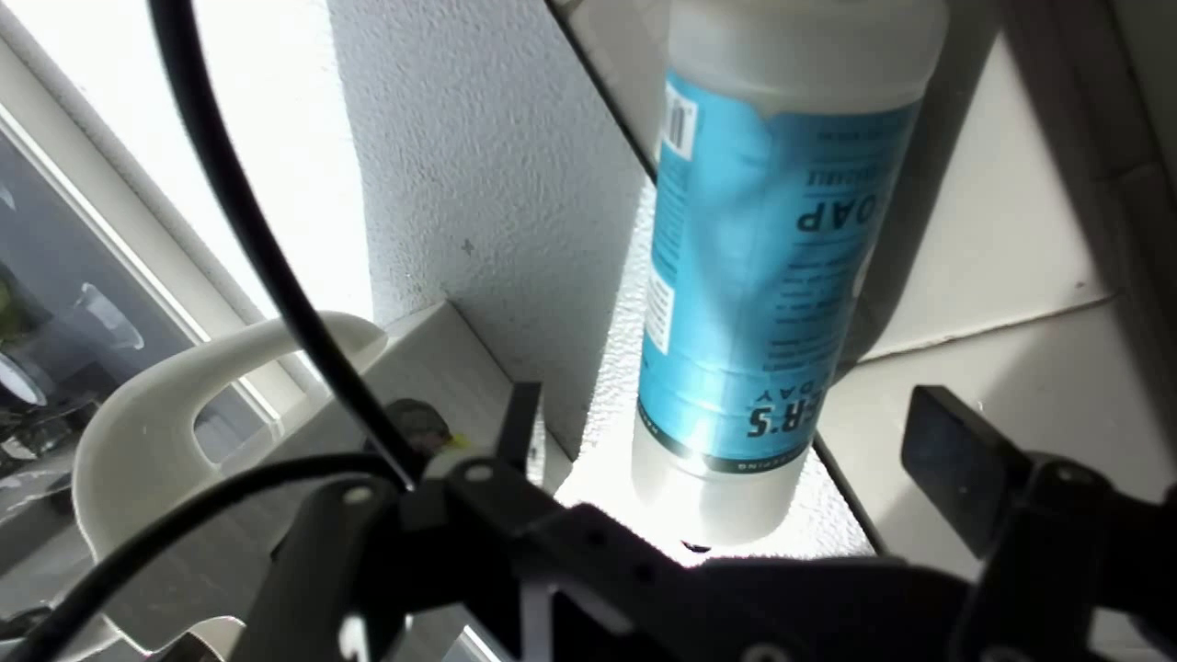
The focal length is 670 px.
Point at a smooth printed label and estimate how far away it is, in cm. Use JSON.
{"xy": [774, 185], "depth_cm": 15.3}
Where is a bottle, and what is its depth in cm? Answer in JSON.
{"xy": [798, 74], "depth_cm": 14.1}
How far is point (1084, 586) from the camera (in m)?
0.083
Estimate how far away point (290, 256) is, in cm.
37.2
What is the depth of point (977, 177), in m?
0.190
